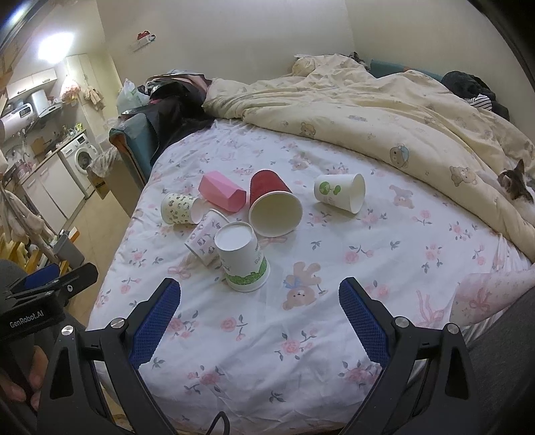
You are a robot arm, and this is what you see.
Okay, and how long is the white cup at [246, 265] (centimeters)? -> ~10.0 cm
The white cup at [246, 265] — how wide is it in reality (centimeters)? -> ~5.4 cm
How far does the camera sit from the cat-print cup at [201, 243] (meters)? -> ~0.301 m
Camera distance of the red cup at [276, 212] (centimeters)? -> ~32.5 cm
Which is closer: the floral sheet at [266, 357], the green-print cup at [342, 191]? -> the floral sheet
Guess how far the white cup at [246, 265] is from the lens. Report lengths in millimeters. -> ~259 mm
